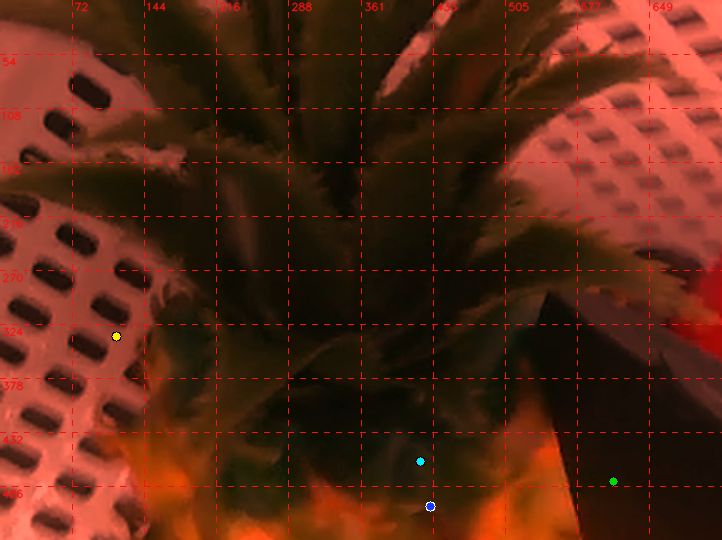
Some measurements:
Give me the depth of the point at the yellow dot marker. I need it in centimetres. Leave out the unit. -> 21.6
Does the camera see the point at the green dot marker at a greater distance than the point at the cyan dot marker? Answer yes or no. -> No
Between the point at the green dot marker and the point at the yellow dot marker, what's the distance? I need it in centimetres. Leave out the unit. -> 14.8
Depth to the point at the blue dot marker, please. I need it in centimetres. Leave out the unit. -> 13.2
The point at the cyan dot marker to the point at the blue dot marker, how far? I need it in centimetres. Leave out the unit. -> 0.6
